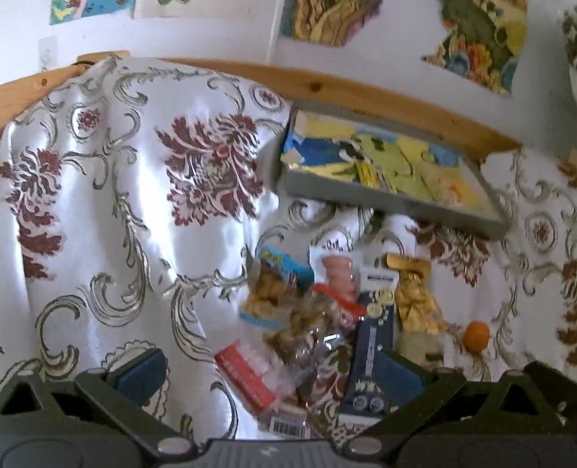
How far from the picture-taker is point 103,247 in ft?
0.903

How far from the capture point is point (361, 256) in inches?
14.88

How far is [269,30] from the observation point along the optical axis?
0.556m

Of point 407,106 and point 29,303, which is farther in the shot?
point 407,106

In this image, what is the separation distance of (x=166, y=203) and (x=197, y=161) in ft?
0.257

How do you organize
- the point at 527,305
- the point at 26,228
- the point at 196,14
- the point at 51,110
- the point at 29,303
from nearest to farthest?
the point at 29,303
the point at 26,228
the point at 51,110
the point at 527,305
the point at 196,14

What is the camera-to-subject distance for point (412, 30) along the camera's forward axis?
1.772 feet

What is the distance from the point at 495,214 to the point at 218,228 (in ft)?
1.411

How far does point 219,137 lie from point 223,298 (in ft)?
0.722

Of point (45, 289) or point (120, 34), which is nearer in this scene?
point (45, 289)

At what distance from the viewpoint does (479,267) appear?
38.7 centimetres

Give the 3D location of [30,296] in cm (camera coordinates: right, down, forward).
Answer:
(-19.9, 4.2, 18.9)

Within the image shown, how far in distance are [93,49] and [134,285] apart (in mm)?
632

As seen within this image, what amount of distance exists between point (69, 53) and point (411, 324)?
86.4cm

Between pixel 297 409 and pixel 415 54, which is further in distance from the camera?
pixel 415 54

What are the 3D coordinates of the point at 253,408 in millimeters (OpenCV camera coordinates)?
(-25, 130, 218)

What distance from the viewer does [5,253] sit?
178 mm

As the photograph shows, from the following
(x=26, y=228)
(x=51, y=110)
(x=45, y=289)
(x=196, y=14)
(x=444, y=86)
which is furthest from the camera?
(x=444, y=86)

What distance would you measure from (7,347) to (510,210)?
25.77 inches

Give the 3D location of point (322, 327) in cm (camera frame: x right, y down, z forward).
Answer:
(3.0, 8.0, 27.2)

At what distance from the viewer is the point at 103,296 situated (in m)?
0.250

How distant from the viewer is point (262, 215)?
40.7 centimetres

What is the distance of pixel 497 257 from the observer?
40.5cm
